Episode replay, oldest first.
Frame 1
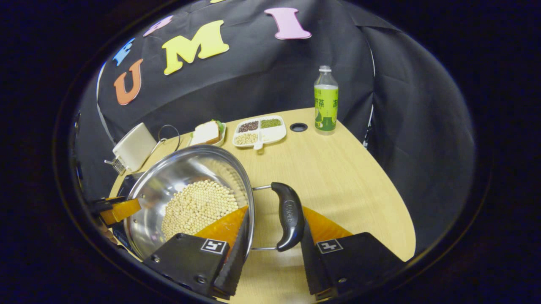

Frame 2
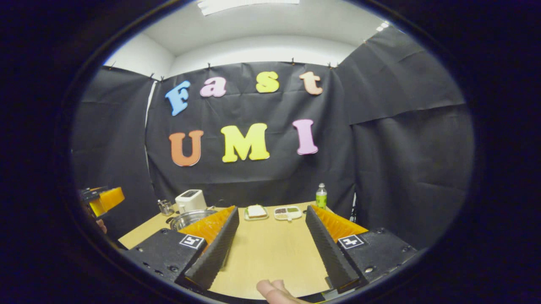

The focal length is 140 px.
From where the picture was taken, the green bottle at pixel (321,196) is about 66cm away.
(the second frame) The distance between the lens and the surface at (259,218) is 69cm.
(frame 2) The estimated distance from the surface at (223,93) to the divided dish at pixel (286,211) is 112cm.
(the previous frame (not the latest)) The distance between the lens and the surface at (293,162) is 30cm.
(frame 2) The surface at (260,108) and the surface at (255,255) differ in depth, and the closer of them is the surface at (255,255).
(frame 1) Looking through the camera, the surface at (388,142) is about 53cm away.
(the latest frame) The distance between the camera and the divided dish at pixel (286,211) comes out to 73cm.
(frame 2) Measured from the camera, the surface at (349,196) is 102cm away.
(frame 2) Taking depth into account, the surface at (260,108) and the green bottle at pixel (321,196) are 83cm apart.
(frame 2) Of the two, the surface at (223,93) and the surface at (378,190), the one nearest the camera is the surface at (378,190).
